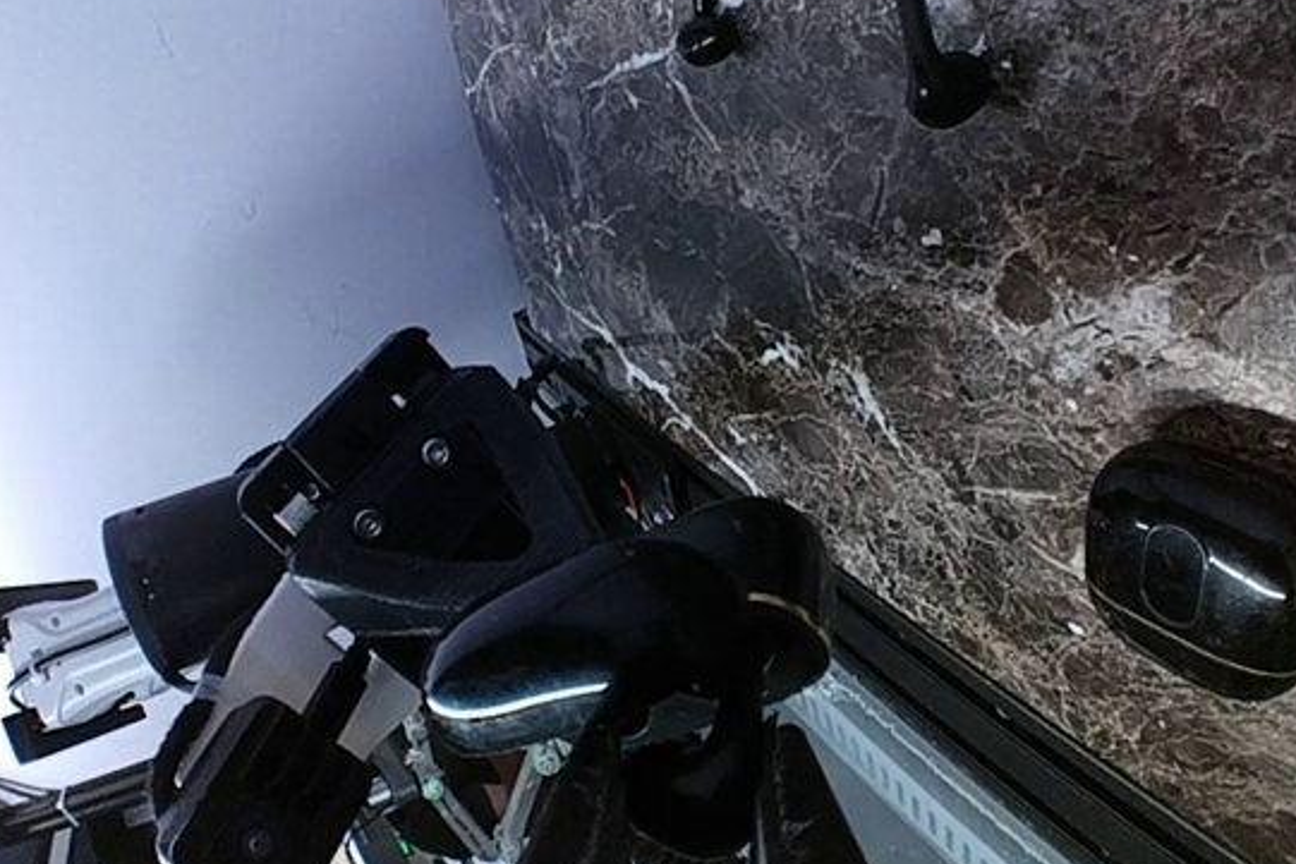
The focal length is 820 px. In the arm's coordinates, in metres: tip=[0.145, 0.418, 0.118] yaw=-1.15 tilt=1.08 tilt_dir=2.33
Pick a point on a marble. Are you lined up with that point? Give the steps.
Marble: at (1196, 230)
Where the gripper would land if lowered straight down: (1149, 468)
Offset right in the picture ≈ -0.017 m (measured parallel to the ground, though from here the point appears right of the landing spot)
Offset up in the picture ≈ 0.034 m
Picture right, in the arm's axes = (cos(yaw), sin(yaw)) = (cos(-1.15), sin(-1.15)) = (0.408, -0.913)
Picture up, in the arm's axes = (-sin(yaw), cos(yaw)) = (0.913, 0.408)
Move = offset right * picture right + offset up * picture up = -0.017 * (0.408, -0.913) + 0.034 * (0.913, 0.408) = (0.024, 0.029) m
Goal = tip + move = (0.145, 0.418) + (0.024, 0.029) = (0.169, 0.447) m
Length of the move = sqrt(0.024^2 + 0.029^2) = 0.038 m
Lined up (within 0.02 m)? 0.038 >= 0.02, so no
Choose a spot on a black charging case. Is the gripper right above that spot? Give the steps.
Black charging case: at (1213, 561)
Where the gripper would land if lowered straight down: (1149, 468)
Offset right in the picture ≈ 0.020 m
Offset up in the picture ≈ -0.001 m
Picture right, in the arm's axes = (cos(yaw), sin(yaw)) = (cos(-1.15), sin(-1.15)) = (0.408, -0.913)
Picture up, in the arm's axes = (-sin(yaw), cos(yaw)) = (0.913, 0.408)
Move = offset right * picture right + offset up * picture up = 0.020 * (0.408, -0.913) + (-0.001) * (0.913, 0.408) = (0.007, -0.019) m
Goal = tip + move = (0.145, 0.418) + (0.007, -0.019) = (0.152, 0.399) m
Length of the move = sqrt(0.007^2 + (-0.019)^2) = 0.02025 m
Lined up (within 0.02 m)? 0.02025 >= 0.02, so no
